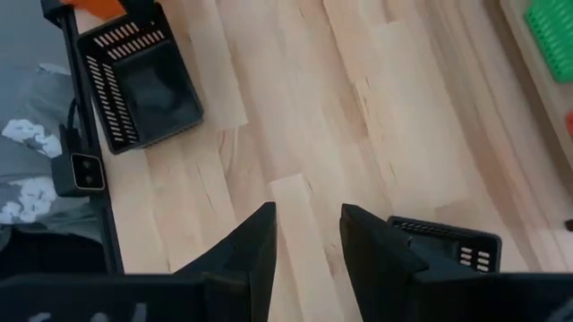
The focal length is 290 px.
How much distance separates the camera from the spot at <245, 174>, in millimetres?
~359 mm

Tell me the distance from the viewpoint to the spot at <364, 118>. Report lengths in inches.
~14.2 in

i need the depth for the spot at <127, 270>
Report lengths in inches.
~13.8 in

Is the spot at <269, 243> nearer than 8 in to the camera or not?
Yep

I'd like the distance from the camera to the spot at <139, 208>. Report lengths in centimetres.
~36.1 cm

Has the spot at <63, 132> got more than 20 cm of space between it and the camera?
Yep

